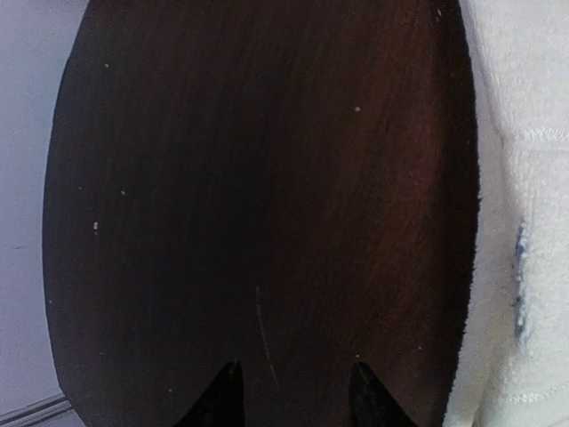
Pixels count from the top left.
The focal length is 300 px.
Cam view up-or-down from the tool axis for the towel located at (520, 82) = up
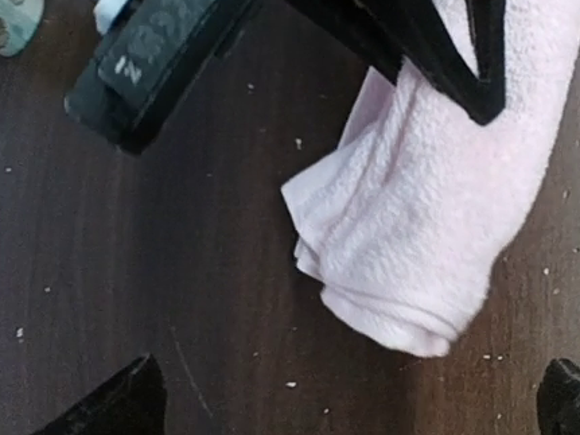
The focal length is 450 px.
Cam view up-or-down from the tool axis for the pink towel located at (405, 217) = up
